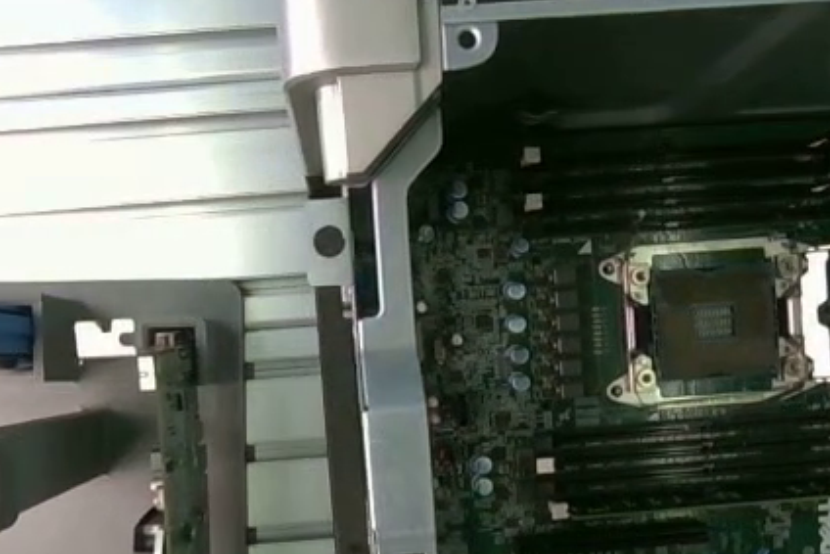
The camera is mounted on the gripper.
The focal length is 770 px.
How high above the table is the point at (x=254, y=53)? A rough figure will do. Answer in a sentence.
Its height is 0 mm.

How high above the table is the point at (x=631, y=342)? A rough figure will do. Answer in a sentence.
Its height is 21 mm.

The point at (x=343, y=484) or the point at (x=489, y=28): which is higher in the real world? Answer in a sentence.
The point at (x=489, y=28) is higher.

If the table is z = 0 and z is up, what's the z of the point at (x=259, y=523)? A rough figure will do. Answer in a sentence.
It's 0 mm up.

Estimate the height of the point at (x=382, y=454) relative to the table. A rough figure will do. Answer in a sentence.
It's 167 mm up.

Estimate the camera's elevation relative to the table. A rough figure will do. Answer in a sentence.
It's 369 mm up.

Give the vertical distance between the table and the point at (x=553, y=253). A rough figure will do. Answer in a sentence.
Its height is 17 mm.

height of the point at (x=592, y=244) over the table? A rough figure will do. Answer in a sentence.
It's 17 mm up.

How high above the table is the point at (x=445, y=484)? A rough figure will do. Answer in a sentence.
Its height is 18 mm.

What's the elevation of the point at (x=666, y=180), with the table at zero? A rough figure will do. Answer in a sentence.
It's 17 mm up.

